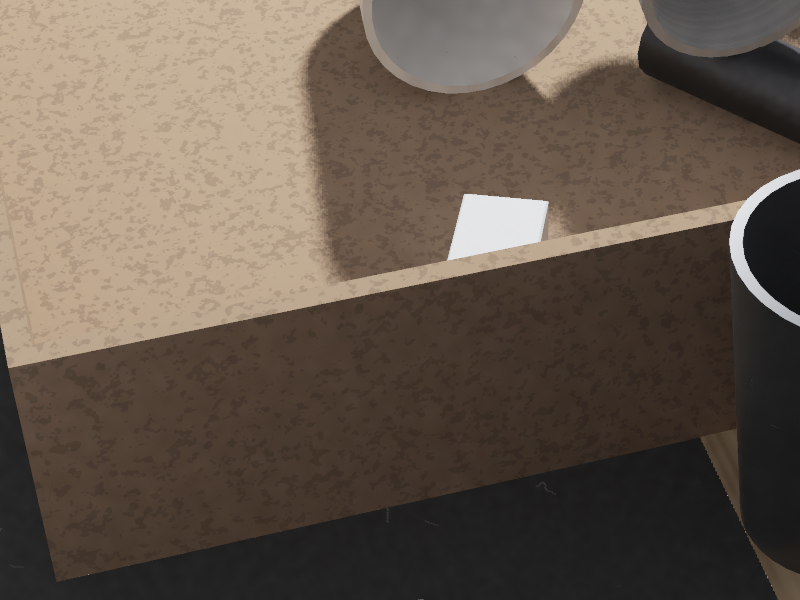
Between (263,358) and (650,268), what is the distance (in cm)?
9.8

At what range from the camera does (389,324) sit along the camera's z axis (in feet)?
1.55

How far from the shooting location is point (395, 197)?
23.89 inches

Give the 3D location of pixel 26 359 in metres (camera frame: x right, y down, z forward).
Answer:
(-0.086, 0.014, 0.452)

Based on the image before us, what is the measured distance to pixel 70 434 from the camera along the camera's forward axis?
1.537 feet

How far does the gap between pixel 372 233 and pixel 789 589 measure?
0.571ft

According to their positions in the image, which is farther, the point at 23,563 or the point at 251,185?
the point at 251,185

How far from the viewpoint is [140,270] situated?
1.919 ft

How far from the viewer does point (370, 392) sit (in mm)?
486

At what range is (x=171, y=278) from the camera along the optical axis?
0.58 m

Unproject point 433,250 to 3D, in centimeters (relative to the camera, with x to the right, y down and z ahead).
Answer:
(1.0, -1.5, 58.8)

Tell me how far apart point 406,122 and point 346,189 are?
39mm

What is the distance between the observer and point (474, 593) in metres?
0.49

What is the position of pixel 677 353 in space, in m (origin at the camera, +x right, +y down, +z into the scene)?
(0.071, 0.014, 0.507)

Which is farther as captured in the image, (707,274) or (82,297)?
(82,297)

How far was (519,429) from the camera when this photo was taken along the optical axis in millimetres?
510

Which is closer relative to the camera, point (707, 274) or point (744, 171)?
point (707, 274)

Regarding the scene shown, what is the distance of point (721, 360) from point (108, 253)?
190 mm

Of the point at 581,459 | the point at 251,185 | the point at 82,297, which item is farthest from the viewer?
the point at 251,185

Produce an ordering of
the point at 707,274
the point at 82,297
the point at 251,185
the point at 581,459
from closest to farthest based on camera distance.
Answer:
the point at 707,274
the point at 581,459
the point at 82,297
the point at 251,185

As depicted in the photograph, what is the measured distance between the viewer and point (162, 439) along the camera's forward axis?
1.567ft

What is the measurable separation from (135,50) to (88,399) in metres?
0.23

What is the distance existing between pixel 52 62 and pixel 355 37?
103mm
